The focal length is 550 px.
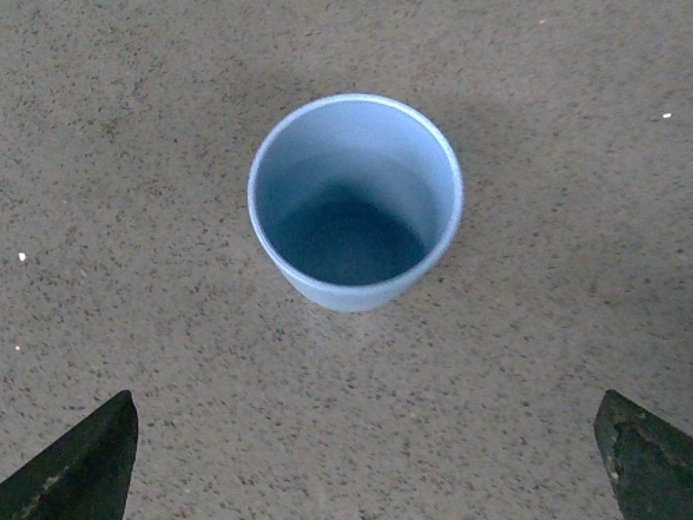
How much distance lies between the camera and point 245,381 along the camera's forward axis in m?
0.280

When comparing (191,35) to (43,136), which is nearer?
(43,136)

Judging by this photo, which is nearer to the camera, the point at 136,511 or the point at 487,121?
the point at 136,511

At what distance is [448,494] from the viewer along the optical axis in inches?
10.43

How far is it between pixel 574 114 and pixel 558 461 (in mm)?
195

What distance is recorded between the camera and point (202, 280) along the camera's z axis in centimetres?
29.5

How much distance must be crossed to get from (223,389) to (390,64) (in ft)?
0.702

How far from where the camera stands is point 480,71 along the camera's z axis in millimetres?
341

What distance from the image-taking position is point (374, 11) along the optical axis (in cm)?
35.3

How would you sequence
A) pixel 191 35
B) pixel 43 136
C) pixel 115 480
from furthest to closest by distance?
1. pixel 191 35
2. pixel 43 136
3. pixel 115 480

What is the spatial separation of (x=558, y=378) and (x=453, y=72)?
0.186m

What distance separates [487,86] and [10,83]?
0.953 ft

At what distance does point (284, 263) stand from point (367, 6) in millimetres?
230

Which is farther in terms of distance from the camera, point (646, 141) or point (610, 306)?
point (646, 141)

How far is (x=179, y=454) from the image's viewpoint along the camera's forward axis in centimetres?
26.8

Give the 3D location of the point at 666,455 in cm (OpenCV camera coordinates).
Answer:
(4.7, 2.9, 8.3)

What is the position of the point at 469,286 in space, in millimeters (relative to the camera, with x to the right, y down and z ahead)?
(65, 15, 299)

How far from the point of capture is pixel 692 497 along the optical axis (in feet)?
0.257

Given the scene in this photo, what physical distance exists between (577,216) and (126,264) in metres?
0.249

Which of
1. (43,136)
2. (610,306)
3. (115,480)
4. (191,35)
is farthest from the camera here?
(191,35)

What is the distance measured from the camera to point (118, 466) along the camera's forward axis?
0.283 feet

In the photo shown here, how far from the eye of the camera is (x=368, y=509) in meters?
0.262

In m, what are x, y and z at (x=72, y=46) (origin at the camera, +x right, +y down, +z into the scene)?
(-0.171, -0.134, 0.341)
